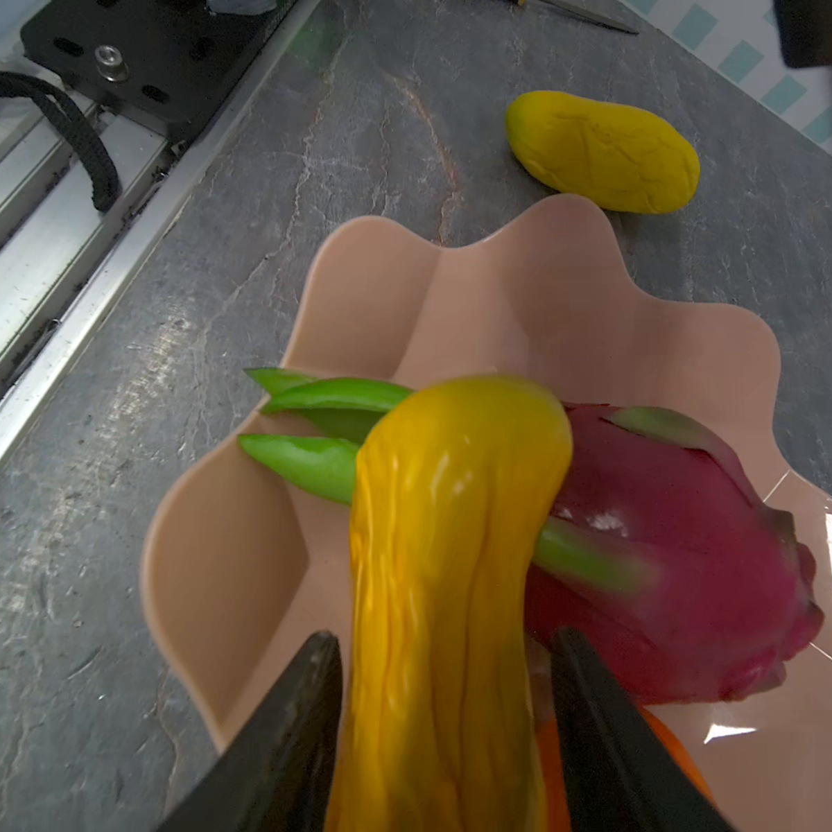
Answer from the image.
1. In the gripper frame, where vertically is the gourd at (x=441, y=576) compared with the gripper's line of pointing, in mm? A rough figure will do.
up: 24
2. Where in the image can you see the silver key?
can't see any silver key
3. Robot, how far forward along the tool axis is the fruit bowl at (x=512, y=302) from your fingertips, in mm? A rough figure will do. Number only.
130
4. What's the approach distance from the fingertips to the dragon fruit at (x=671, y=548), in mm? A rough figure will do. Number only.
31
